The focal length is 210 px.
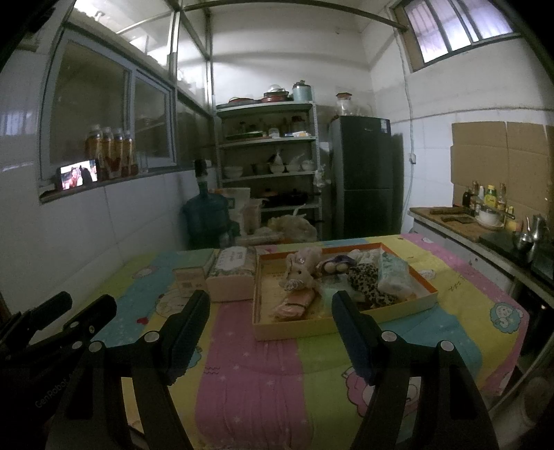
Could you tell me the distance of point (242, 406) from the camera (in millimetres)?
176

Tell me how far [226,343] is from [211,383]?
7.2 centimetres

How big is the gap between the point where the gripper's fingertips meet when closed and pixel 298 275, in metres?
0.22

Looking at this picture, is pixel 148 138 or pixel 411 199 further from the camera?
pixel 411 199

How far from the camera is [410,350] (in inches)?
2.47

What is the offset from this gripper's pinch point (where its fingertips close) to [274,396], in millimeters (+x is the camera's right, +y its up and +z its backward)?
(1, -141, -60)

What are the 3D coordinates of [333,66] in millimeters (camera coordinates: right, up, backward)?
(756, 2116, -1948)

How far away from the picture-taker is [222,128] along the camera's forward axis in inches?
84.30

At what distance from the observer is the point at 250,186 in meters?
2.26

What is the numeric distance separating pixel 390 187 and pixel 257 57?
7.130 ft

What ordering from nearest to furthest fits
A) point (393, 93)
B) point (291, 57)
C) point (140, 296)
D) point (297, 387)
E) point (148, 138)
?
1. point (297, 387)
2. point (140, 296)
3. point (148, 138)
4. point (393, 93)
5. point (291, 57)

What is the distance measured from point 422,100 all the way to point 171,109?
6.817ft

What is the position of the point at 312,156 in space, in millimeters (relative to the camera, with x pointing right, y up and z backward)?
(435, 870, -2178)

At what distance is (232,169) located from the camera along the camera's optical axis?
2.06 meters

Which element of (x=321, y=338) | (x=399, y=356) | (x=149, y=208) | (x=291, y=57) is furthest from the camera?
(x=291, y=57)

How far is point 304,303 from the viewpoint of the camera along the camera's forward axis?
0.32 m

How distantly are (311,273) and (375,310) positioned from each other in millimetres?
131

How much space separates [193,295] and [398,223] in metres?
2.46

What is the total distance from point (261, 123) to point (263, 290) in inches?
88.08

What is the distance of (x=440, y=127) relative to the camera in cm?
117.8

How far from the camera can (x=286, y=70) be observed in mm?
1982

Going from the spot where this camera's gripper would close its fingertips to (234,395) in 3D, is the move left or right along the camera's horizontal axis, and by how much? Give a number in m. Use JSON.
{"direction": "left", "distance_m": 0.045}

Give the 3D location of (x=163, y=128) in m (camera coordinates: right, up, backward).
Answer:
(-0.683, 0.673, -1.087)

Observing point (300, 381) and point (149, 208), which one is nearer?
point (300, 381)

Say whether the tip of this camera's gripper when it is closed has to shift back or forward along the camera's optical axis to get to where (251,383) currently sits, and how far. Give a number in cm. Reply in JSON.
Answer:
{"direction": "forward", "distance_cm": 7.9}

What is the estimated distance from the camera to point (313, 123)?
6.299 feet

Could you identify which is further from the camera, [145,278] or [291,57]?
[291,57]
